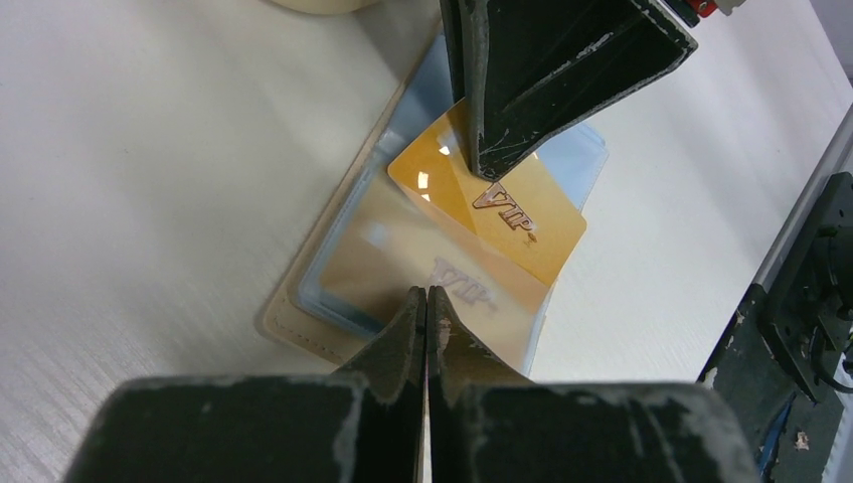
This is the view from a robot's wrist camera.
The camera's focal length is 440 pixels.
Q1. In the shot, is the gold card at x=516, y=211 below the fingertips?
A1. no

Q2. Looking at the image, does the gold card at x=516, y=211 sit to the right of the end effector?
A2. yes

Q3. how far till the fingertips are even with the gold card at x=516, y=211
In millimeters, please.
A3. around 43 mm

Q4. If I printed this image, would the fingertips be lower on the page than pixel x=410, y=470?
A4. no

